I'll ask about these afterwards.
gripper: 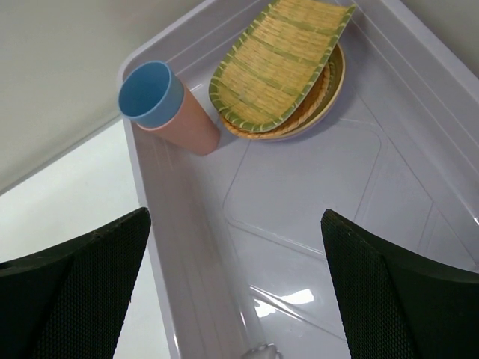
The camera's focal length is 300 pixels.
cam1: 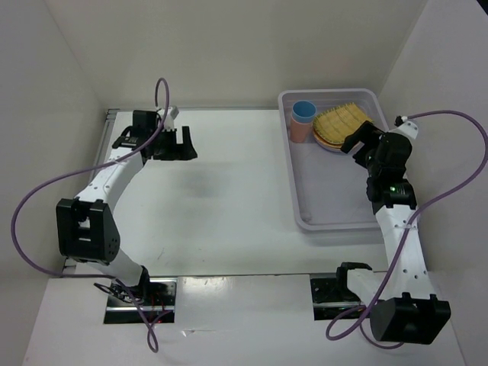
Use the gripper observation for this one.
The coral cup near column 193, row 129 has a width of eight centimetres.
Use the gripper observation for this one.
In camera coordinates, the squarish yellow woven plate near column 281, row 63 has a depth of forty-four centimetres.
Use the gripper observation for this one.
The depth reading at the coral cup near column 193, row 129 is forty-three centimetres.
